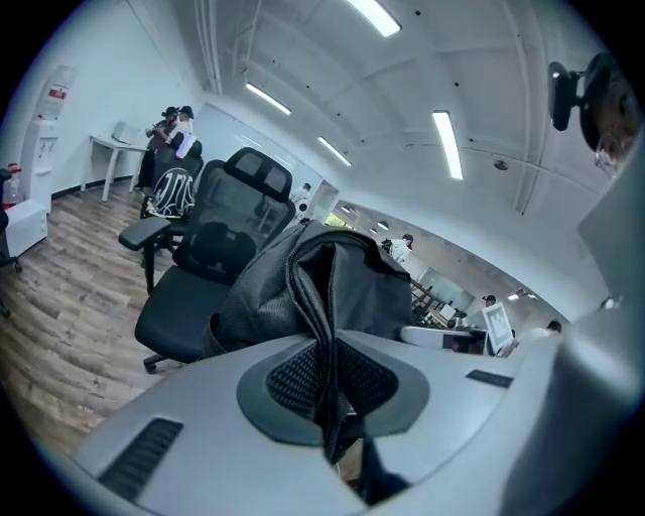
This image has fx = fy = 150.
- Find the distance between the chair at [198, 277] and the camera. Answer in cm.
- 66.9cm.
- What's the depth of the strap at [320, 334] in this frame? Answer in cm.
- 9.1cm.
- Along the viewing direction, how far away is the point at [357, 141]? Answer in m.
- 3.981m.
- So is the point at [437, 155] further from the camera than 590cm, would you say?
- No.
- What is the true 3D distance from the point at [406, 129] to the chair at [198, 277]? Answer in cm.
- 424.5cm.
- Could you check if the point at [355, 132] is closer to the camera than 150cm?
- No.
